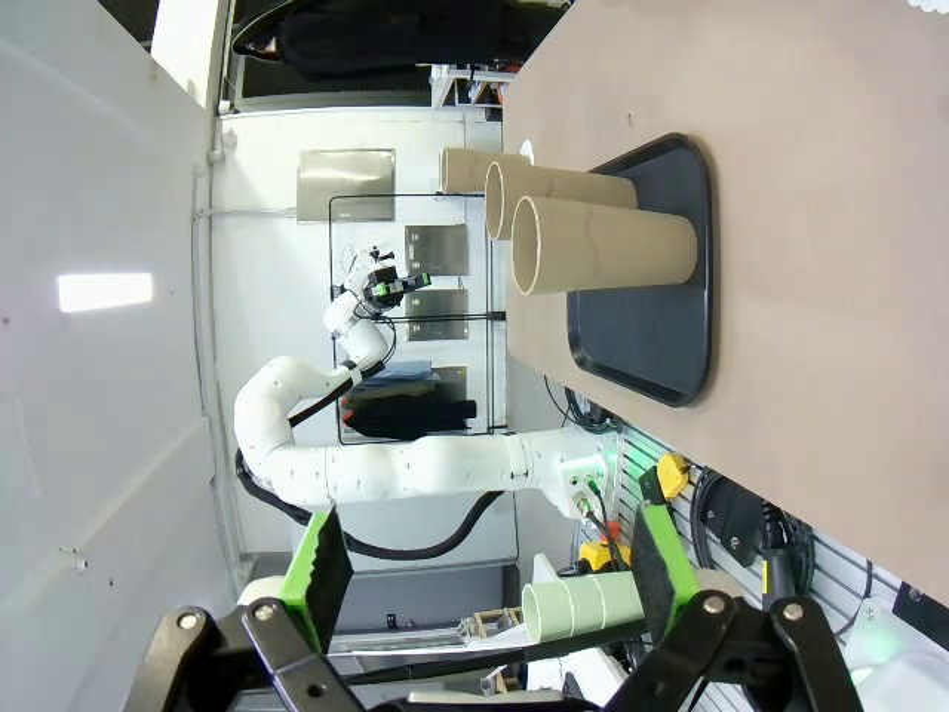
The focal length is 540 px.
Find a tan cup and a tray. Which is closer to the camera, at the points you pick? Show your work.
Tan cup: pixel (571, 245), depth ≈ 42.4 cm
Tray: pixel (641, 337), depth ≈ 57.7 cm
Comparison: 42.4 < 57.7
Closer to the camera: tan cup
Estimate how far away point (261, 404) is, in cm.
97.9
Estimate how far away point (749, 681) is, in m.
0.085
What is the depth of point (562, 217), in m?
0.424
